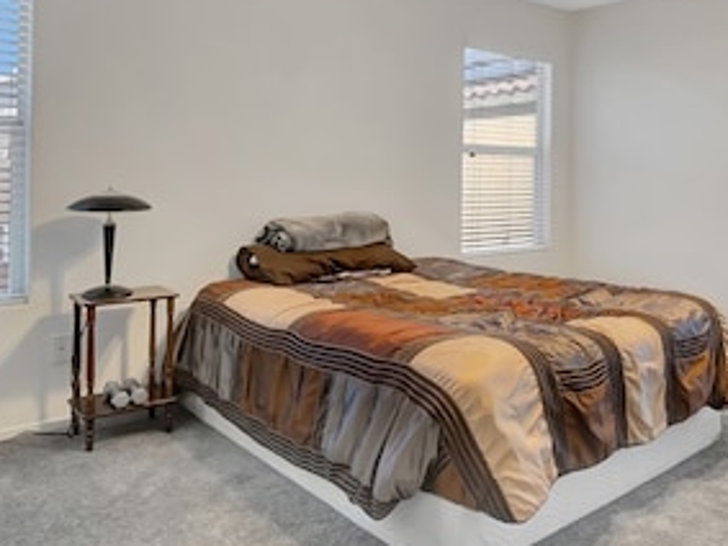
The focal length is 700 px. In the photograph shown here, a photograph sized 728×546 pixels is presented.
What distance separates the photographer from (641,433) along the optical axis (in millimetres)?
2424

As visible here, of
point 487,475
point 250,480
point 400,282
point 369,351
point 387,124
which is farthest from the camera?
point 387,124

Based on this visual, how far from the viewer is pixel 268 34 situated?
13.0 ft

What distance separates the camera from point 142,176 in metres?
3.70

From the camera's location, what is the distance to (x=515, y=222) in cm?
534

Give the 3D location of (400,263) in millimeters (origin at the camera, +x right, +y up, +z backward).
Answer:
(234, 67, -4056)

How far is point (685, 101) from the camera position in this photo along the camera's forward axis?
15.0 feet

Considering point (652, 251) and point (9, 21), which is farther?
point (652, 251)

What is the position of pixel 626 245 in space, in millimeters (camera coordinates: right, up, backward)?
(2011, 205, -5109)

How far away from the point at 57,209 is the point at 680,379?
2810 millimetres

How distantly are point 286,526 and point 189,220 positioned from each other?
1842mm

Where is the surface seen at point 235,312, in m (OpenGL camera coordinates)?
(-0.53, -0.15, -3.34)

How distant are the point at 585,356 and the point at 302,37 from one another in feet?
8.69

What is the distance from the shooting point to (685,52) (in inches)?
178

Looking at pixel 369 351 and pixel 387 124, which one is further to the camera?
pixel 387 124

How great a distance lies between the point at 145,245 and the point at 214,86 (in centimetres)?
89

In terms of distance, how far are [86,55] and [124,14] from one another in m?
0.28

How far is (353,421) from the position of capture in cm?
240

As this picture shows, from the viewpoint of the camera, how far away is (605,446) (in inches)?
91.0

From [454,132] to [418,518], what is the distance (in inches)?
122

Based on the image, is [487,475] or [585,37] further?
[585,37]

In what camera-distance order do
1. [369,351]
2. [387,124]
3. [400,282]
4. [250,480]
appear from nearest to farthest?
1. [369,351]
2. [250,480]
3. [400,282]
4. [387,124]

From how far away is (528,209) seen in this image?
17.8 ft
